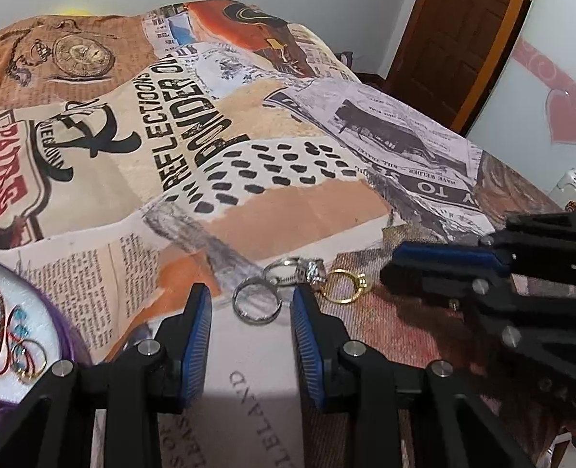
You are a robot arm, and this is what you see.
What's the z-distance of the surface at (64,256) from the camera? 148 mm
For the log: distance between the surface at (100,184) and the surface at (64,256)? 65 mm
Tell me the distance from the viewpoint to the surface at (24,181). 163 mm
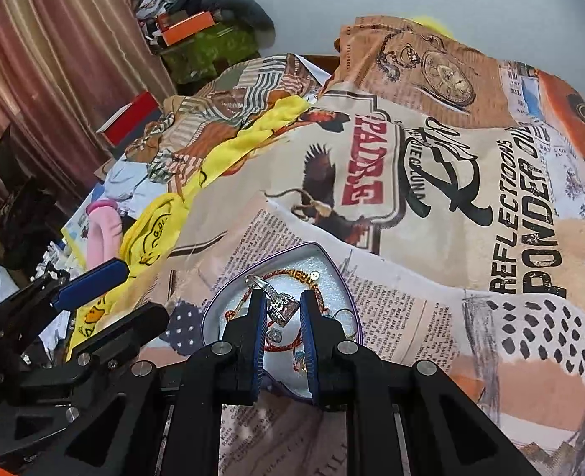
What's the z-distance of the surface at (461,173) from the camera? 199 mm
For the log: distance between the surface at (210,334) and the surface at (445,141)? 321 mm
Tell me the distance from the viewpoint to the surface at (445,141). 262 mm
